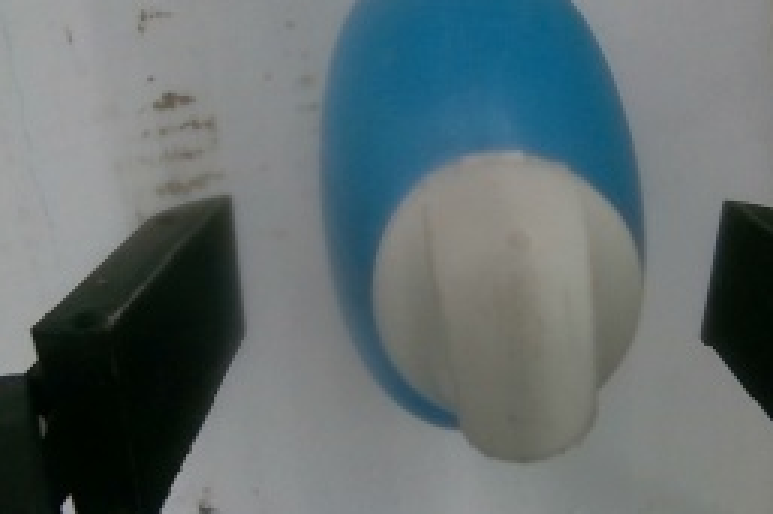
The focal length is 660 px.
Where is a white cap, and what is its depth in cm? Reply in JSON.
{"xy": [509, 284], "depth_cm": 7.0}
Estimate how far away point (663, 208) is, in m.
0.266
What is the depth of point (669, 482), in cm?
28.7
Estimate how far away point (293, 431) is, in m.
0.286
